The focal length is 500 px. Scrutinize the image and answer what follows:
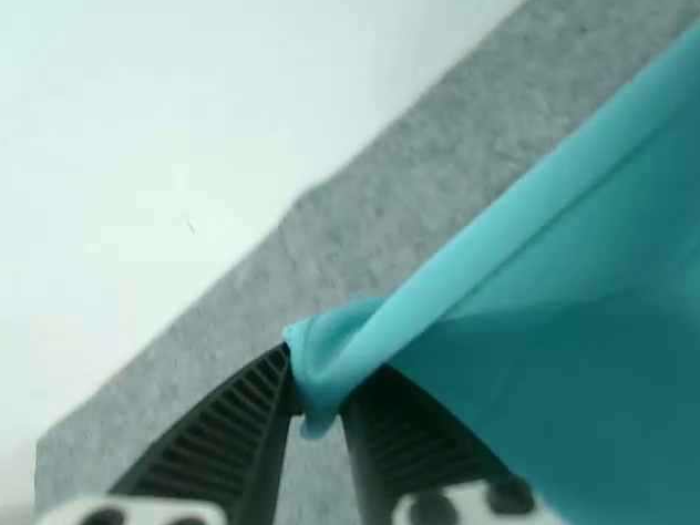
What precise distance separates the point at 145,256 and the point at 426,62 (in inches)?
9.08

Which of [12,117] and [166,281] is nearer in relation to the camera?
[12,117]

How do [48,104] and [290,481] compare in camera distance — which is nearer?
[48,104]

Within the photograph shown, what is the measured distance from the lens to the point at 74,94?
10.04 inches

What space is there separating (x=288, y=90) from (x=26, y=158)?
0.15m

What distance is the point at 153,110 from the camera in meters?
0.28

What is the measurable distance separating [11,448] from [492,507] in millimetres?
531

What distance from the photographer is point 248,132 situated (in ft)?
1.01

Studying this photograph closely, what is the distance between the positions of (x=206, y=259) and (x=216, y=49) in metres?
0.17

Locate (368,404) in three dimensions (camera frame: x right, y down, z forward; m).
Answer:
(0.004, 0.031, 0.110)

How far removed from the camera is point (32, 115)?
0.834 ft

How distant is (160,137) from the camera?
28.9 cm

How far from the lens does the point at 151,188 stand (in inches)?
12.29

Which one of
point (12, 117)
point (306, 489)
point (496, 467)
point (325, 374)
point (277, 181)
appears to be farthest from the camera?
point (277, 181)

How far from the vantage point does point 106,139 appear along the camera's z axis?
0.28 m

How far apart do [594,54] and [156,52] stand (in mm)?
228

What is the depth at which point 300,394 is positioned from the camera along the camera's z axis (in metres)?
0.12

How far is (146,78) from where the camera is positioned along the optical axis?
26.2cm

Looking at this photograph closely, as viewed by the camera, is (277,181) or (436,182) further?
(277,181)

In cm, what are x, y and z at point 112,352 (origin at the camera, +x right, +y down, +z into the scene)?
(-20.0, 7.6, 42.1)

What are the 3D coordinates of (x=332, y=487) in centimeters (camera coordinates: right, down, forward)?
(-0.9, 12.4, 27.5)

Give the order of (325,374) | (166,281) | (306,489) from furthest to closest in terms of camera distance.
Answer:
(166,281)
(306,489)
(325,374)

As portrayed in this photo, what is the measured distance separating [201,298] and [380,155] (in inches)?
7.38
